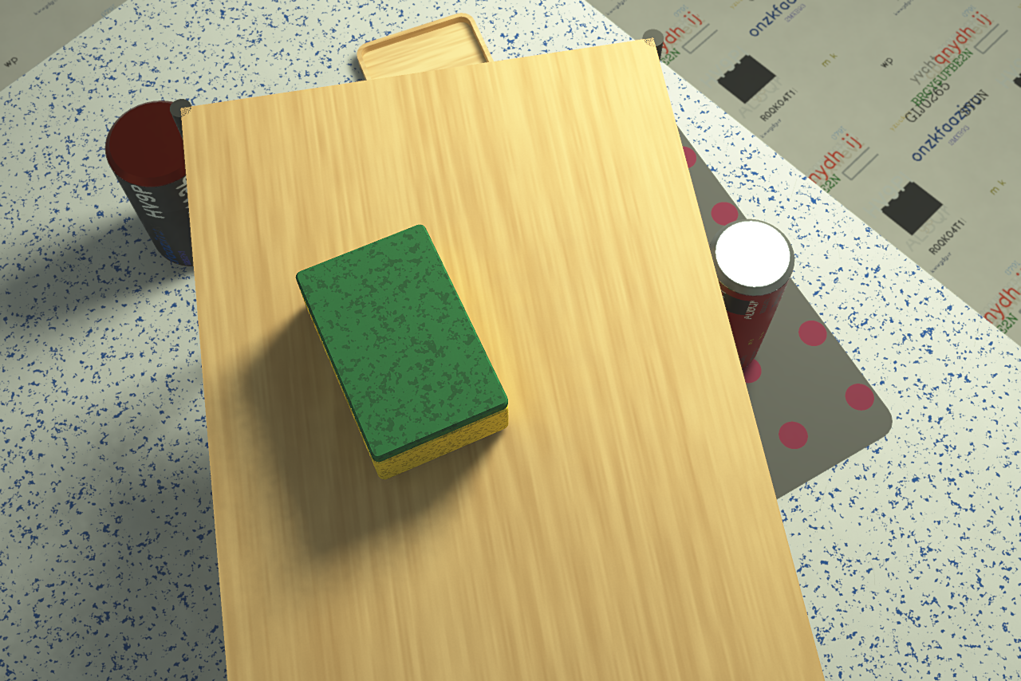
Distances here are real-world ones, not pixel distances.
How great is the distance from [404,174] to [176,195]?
261 millimetres

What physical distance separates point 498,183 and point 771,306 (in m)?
0.24

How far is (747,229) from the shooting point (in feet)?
2.57

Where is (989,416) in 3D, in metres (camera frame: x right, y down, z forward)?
(0.331, 0.053, 0.876)

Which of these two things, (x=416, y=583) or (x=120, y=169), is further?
(x=120, y=169)

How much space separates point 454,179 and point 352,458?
153 mm

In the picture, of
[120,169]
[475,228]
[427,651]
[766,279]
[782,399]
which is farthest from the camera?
[782,399]

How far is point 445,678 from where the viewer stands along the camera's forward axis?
0.54m

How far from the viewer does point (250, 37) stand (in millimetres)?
1009

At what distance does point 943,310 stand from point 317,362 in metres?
0.51

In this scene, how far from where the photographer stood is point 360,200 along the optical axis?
0.63m

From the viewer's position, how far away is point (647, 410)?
582 millimetres

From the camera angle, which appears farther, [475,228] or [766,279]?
[766,279]

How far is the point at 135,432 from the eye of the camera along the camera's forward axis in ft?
2.87

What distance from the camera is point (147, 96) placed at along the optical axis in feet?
3.24

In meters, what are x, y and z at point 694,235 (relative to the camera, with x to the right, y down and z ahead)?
(0.090, -0.051, 0.618)

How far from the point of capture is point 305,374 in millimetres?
591
